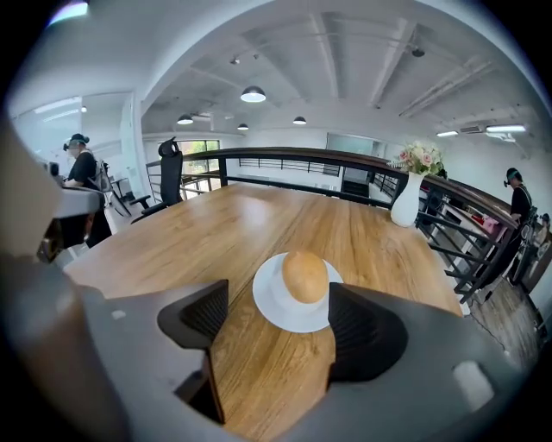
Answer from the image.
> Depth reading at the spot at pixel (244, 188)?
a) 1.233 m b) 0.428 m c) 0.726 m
c) 0.726 m
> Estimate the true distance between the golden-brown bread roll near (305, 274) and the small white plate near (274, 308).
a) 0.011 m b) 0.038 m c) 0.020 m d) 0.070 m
d) 0.070 m
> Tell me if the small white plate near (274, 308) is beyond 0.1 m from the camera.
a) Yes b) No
a) Yes
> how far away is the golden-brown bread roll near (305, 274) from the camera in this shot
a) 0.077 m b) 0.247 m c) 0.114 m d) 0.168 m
d) 0.168 m
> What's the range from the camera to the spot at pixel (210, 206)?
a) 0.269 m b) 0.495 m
b) 0.495 m
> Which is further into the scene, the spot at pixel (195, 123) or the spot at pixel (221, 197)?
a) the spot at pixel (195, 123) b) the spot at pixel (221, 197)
a) the spot at pixel (195, 123)
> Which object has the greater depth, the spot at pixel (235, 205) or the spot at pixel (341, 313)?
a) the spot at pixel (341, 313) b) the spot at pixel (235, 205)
b) the spot at pixel (235, 205)
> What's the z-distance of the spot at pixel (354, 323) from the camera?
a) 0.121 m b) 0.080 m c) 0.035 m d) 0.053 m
d) 0.053 m
